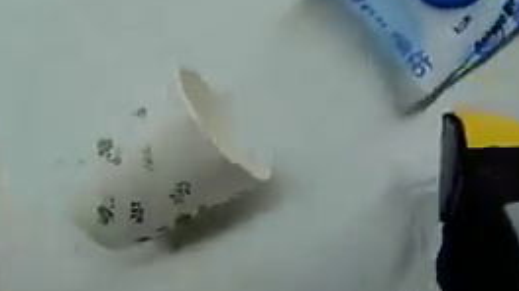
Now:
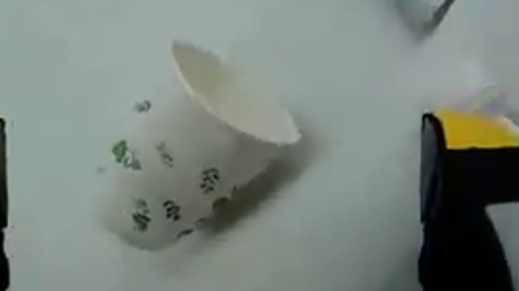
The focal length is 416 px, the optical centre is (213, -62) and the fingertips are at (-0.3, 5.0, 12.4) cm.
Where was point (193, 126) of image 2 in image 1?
[183, 139]
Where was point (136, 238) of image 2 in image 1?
[97, 233]
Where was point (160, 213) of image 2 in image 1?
[125, 212]
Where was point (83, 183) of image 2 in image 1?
[60, 171]
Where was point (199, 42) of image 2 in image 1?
[201, 73]
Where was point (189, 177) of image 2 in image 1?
[163, 185]
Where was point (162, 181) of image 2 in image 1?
[136, 183]
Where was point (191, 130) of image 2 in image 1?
[180, 142]
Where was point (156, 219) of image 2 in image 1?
[119, 217]
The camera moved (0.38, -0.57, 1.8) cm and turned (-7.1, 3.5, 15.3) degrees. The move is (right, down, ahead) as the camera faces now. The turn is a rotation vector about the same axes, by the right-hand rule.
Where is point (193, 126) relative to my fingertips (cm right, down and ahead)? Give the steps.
In image 1: (183, 139)
Lens distortion: too large to triangulate
Depth ~ 13.0 cm
Right of the camera ~ -0.7 cm
Down from the camera ~ 6.4 cm
From the fingertips = (right, down, depth) - fingertips = (-0.7, 6.4, 13.0) - (-0.3, 5.0, 12.4) = (-0.4, 1.4, 0.6) cm
Between the fingers? maybe
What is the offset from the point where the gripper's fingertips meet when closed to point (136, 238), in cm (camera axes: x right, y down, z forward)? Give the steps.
In image 1: (97, 233)
Lens distortion: noticeable, but triangulation still works here
With the camera's turn undone = (97, 233) rotated by (7.1, -3.5, -15.3) degrees = (150, 186)
Parallax in y = 186 - 238 = -52 px
Pixels from centre = 186 - (-62) = 248 px
Depth = (focal length * move down - pixels from centre * move ahead) / parallax = (416 * (-0.57) - 248 * 1.8) / (-52) = (-237.12 - 446.4) / (-52) = -683.52 / (-52) = 13.1 cm
Right of the camera ~ -3.1 cm
Down from the camera ~ 11.9 cm
From the fingertips = (right, down, depth) - fingertips = (-3.1, 11.9, 13.1) - (-0.3, 5.0, 12.4) = (-2.8, 6.9, 0.7) cm
Between the fingers? no
